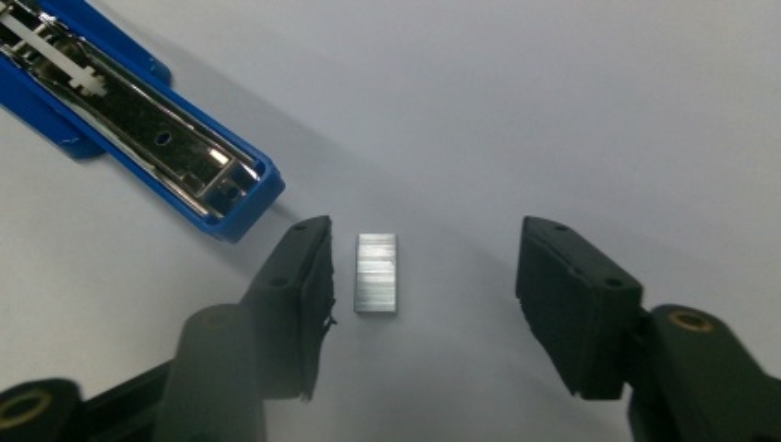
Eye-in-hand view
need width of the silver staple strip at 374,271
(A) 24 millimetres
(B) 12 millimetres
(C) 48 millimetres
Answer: B
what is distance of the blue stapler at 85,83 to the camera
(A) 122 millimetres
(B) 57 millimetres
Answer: A
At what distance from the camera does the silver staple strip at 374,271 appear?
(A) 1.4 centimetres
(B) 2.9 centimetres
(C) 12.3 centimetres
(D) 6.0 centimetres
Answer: C
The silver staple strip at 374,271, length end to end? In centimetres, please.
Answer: 2.4 centimetres
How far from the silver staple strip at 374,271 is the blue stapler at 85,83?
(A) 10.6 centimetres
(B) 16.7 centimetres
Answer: A
